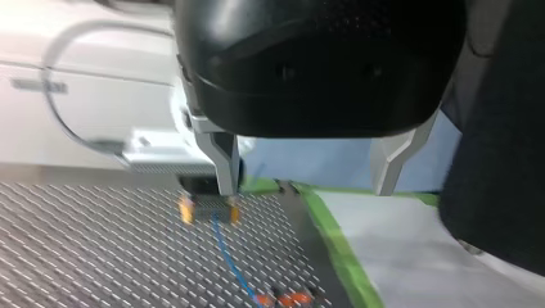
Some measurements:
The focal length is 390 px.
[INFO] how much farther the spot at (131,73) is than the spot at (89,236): 54 centimetres
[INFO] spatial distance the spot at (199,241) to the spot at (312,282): 16 centimetres
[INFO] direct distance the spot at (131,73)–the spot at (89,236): 65 centimetres
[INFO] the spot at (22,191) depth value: 54 centimetres
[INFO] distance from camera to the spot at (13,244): 45 centimetres
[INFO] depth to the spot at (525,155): 65 centimetres
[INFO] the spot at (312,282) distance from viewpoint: 50 centimetres
